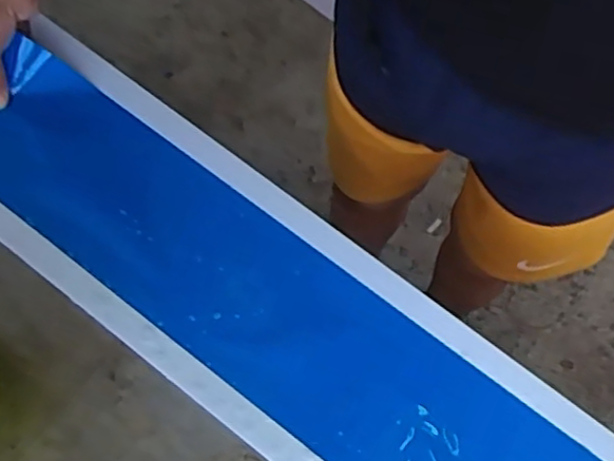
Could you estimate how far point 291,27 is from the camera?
164.9 centimetres

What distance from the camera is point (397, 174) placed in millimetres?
802

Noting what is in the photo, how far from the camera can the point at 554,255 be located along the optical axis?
74.4 centimetres

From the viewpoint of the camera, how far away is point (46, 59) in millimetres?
691

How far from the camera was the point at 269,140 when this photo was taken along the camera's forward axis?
153.8cm

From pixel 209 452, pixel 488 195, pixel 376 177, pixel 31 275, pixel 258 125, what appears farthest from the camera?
pixel 258 125

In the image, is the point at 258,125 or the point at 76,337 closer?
the point at 76,337

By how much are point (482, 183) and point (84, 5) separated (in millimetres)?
1204

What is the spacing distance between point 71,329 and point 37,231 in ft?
0.321

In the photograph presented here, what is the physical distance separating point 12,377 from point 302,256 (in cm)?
27.8

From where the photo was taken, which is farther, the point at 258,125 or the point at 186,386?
the point at 258,125

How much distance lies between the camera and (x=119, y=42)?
1.647 meters

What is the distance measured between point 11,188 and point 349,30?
348 millimetres

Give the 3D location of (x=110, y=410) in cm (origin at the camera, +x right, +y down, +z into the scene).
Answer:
(-16.9, 15.6, 57.0)

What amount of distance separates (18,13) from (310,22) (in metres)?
1.091

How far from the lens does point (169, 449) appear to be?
0.556 m

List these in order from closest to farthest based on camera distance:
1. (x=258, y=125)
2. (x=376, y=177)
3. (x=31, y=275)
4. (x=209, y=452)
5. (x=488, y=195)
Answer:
(x=209, y=452)
(x=31, y=275)
(x=488, y=195)
(x=376, y=177)
(x=258, y=125)

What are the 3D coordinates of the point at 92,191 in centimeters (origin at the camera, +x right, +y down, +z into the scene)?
(-19.9, -3.2, 65.3)

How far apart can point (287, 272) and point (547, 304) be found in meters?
0.902

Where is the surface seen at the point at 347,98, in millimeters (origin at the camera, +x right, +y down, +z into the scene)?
(43, -132, 736)

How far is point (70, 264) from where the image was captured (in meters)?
0.621

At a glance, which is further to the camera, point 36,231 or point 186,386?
point 36,231

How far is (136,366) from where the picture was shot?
0.588 meters
